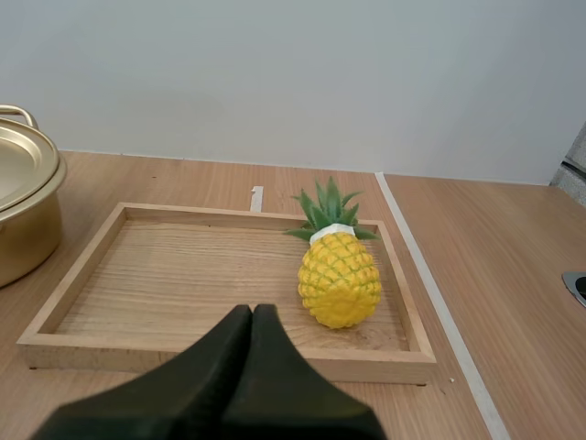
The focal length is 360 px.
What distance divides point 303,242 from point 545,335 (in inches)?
8.49

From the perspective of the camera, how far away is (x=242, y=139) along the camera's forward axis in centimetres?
46.5

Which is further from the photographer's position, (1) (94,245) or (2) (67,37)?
(2) (67,37)

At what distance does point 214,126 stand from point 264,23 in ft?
0.45

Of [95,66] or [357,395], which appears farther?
[95,66]

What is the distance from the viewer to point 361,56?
1.337ft

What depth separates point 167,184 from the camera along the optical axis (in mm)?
421

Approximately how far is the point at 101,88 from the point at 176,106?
0.09 metres

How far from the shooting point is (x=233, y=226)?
1.143 ft

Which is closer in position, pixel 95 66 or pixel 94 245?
pixel 94 245

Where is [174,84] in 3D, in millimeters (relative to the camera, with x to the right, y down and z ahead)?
(-144, -166, 421)

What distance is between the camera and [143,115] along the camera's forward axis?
0.44 metres

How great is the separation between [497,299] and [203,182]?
0.34 metres

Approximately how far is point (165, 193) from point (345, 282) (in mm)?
264

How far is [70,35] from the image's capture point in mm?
387

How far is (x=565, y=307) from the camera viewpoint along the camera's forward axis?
314 millimetres

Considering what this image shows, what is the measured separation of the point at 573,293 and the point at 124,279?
0.40 m

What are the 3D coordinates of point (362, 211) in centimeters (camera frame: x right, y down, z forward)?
(7.8, -1.4, 41.3)

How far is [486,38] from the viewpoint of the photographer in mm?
400

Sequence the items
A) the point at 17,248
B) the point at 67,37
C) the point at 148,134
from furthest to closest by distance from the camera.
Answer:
1. the point at 148,134
2. the point at 67,37
3. the point at 17,248

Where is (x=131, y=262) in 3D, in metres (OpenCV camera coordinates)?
(-0.138, 0.033, 0.298)

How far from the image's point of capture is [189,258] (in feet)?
1.01

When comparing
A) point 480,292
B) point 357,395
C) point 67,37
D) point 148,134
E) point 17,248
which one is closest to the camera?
point 357,395
